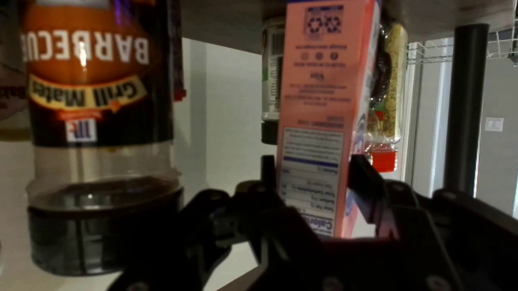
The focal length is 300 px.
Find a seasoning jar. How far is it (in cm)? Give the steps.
Position in the image: (274, 26)
Opposite edges: (266, 143), (274, 18)
Apparent size = √((274 - 266)² + (143 - 18)²) = 125 px
Real size ≈ 11.8 cm
Distance from the camera = focal length · real size / apparent size = 300 · 11.8 / 125 = 28.3 cm
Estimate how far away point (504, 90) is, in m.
2.439
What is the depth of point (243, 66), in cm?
58.9
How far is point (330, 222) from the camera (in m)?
0.156
